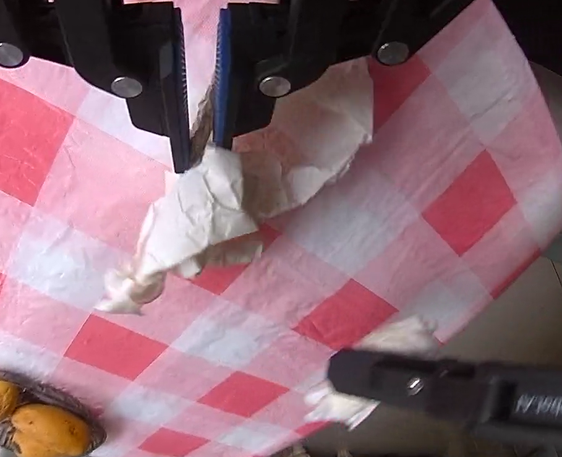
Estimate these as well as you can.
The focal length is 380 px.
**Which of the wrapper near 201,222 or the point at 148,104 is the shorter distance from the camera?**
The point at 148,104.

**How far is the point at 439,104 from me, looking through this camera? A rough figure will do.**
Roughly 165 mm.

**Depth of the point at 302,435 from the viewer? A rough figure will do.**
Roughly 340 mm.

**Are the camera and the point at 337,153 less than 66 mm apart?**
No.

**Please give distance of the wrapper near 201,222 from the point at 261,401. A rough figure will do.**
Roughly 226 mm.

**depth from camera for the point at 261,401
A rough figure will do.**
Roughly 289 mm.

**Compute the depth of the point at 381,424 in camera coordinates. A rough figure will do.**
Roughly 1426 mm.

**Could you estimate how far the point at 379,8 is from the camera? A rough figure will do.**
Roughly 65 mm.

